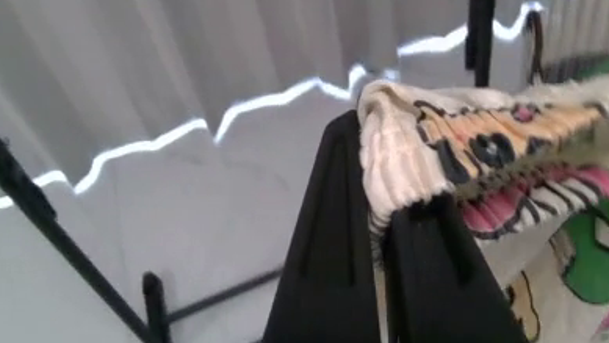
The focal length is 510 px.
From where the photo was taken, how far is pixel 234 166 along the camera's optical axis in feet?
4.642

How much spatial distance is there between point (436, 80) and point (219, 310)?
91.6 cm

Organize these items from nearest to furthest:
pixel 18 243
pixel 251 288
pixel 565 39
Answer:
pixel 565 39, pixel 251 288, pixel 18 243

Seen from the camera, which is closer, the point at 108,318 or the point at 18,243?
the point at 108,318

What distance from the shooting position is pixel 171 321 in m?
1.106

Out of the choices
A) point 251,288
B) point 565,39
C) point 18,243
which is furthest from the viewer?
point 18,243

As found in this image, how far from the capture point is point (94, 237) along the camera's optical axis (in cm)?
132.9

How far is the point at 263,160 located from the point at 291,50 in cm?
34.0

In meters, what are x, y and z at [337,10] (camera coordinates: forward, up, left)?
(1.385, 0.449, -0.094)

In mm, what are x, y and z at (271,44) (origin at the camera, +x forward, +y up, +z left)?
(1442, 364, 92)

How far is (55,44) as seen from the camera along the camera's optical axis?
1250 millimetres

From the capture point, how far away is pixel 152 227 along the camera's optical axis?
1.315 meters

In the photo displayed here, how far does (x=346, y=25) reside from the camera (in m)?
1.435

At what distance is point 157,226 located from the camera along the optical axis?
1.316 m

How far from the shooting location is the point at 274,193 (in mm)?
1326

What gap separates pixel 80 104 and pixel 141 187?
0.278 metres

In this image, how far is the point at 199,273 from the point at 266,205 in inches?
9.20

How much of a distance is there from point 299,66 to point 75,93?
63.0 cm

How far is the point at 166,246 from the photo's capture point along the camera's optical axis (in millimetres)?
1267

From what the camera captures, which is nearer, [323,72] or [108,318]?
[108,318]

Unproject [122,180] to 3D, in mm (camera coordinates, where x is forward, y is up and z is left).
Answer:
(1455, -25, 510)

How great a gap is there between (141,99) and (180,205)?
0.328m

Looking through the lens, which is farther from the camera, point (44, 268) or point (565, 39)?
point (44, 268)
